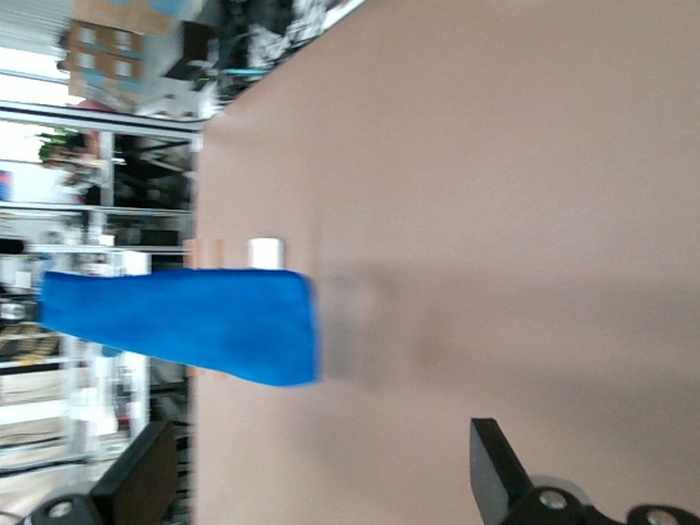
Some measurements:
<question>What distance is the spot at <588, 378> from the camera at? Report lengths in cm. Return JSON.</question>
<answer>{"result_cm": 38.2}</answer>
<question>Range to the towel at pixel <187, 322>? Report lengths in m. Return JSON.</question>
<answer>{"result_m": 0.570}</answer>
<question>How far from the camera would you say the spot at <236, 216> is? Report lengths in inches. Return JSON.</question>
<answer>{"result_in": 43.4}</answer>
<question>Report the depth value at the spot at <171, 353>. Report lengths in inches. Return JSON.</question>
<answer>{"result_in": 22.2}</answer>
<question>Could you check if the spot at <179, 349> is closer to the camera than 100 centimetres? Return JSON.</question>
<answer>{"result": true}</answer>
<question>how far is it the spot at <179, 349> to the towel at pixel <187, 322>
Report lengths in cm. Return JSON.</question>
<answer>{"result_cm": 3.1}</answer>
